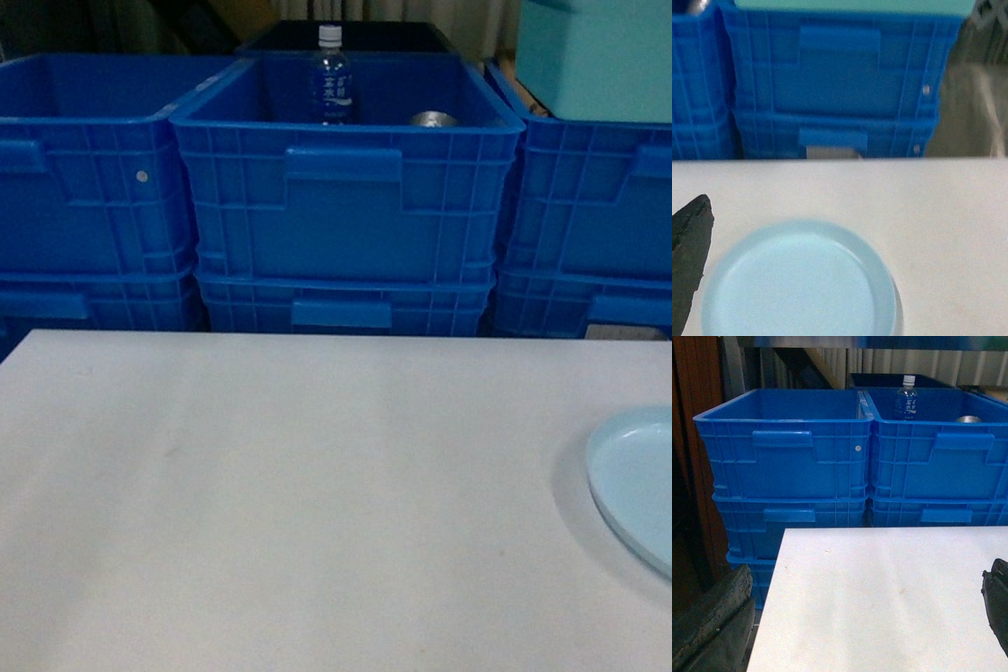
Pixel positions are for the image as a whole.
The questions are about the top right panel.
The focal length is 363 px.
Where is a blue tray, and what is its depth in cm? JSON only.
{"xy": [799, 281], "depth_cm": 37.5}
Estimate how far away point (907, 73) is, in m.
0.50
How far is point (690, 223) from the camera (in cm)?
8.4
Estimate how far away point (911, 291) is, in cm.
37.0
